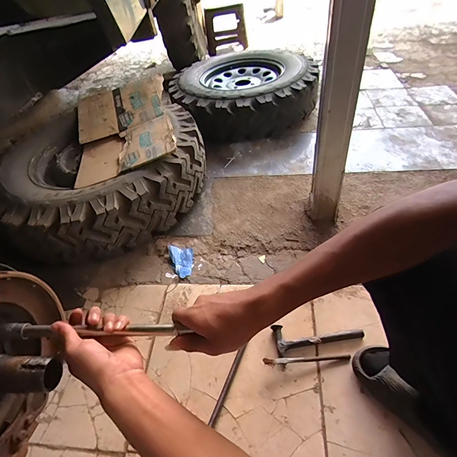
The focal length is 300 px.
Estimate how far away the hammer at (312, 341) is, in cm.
72.6
